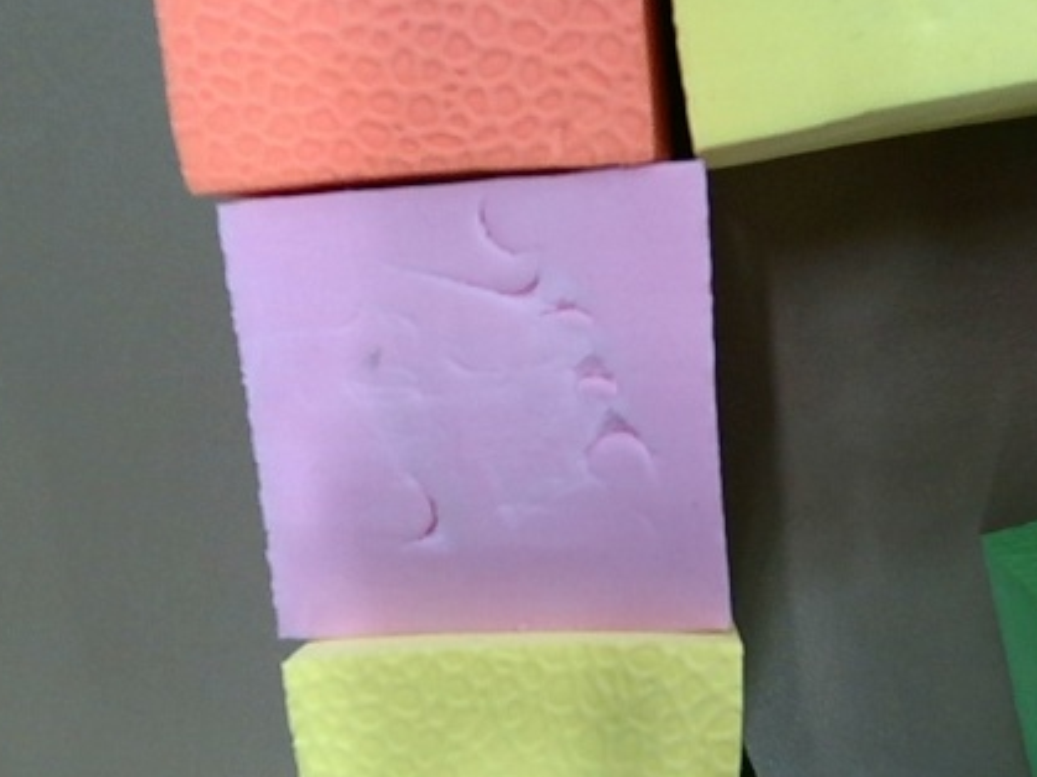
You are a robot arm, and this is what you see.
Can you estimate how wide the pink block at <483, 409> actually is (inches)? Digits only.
2.4
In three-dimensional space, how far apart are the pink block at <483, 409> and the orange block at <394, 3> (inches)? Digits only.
2.0
